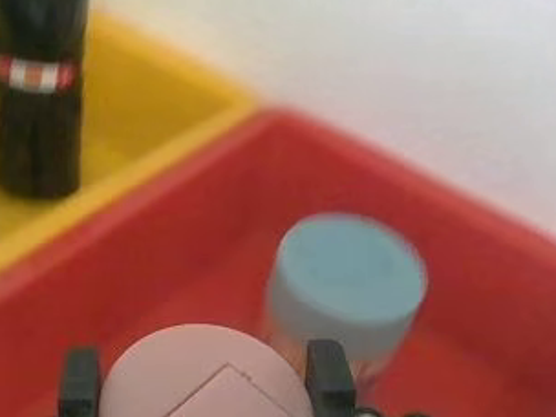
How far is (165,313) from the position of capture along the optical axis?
0.306 m

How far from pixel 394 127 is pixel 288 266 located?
0.365 feet

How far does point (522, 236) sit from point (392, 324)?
0.088 meters

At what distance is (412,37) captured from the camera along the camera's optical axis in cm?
30.2

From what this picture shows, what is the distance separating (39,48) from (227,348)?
7.57 inches

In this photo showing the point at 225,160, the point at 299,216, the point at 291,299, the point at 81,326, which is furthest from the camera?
the point at 299,216

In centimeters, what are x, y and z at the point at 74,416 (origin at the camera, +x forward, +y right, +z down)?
(13.6, -4.0, 4.1)

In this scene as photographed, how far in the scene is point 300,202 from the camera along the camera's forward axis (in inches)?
13.00

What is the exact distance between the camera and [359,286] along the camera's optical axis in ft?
0.767

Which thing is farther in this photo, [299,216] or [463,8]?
[299,216]

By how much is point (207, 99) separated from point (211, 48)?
0.031 metres

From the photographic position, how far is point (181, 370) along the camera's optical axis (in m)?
0.147

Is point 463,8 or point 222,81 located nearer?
point 463,8

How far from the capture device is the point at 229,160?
0.986 ft

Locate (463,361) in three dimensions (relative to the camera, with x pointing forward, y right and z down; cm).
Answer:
(31.7, 7.7, 6.5)

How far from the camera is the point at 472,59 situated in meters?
0.293

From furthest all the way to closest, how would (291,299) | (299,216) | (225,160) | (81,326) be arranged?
(299,216), (225,160), (81,326), (291,299)

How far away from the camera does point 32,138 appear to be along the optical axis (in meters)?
0.321

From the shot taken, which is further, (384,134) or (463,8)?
(384,134)

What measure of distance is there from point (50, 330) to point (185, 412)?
12.1cm

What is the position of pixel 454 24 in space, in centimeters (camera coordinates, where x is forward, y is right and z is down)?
(29.1, 6.7, -7.1)

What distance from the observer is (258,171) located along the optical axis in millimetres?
327

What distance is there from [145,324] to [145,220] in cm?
5.6
